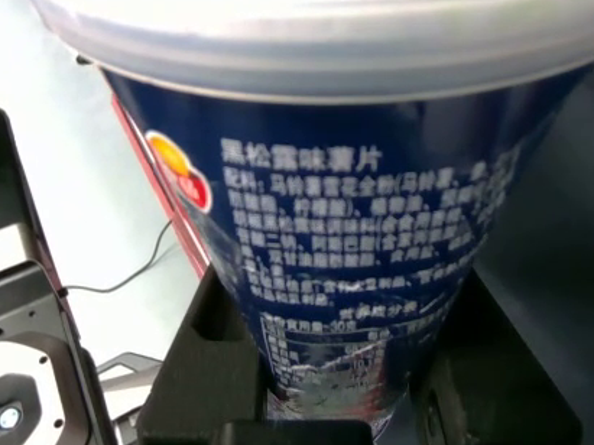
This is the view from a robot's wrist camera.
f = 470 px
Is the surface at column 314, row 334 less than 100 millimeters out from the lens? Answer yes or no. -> Yes
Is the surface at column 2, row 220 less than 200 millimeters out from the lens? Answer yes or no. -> No
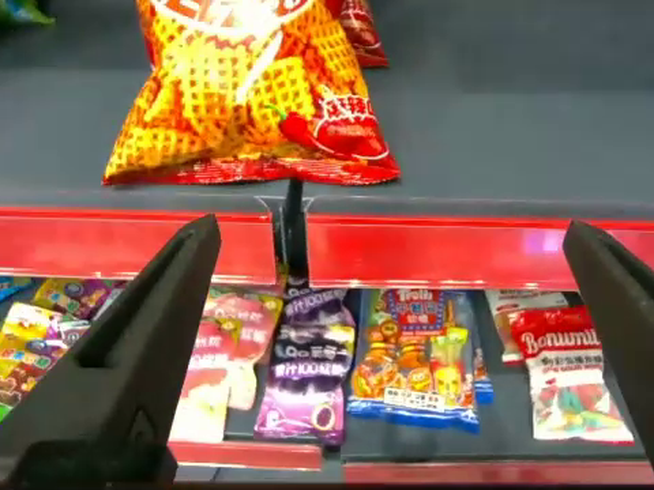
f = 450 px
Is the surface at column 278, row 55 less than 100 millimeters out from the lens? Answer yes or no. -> No
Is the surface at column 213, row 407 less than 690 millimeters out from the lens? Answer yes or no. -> Yes
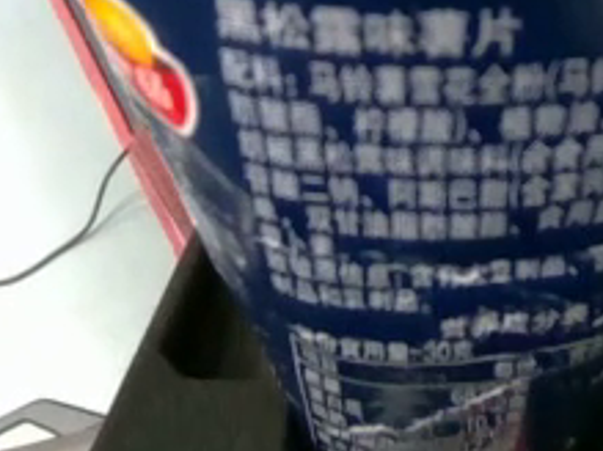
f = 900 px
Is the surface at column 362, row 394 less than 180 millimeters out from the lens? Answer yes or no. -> Yes
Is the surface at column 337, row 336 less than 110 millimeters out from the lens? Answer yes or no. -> Yes
